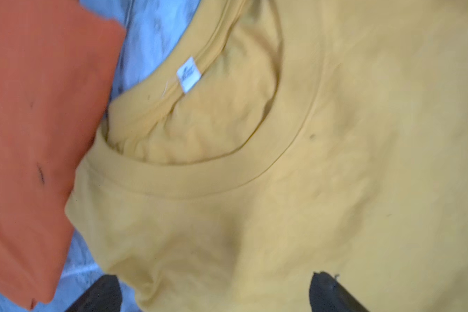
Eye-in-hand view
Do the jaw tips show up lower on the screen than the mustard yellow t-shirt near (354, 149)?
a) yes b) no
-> a) yes
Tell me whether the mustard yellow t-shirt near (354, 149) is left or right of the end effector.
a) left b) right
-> b) right
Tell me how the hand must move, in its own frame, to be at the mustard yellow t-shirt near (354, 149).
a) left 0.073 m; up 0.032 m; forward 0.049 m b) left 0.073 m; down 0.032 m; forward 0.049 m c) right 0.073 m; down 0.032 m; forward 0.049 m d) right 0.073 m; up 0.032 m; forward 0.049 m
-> d) right 0.073 m; up 0.032 m; forward 0.049 m
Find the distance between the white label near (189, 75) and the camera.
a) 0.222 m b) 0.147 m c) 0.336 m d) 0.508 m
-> b) 0.147 m
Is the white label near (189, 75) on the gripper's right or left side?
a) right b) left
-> b) left
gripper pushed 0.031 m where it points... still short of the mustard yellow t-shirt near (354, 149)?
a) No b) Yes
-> b) Yes
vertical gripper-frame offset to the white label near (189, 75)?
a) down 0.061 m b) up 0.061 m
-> b) up 0.061 m
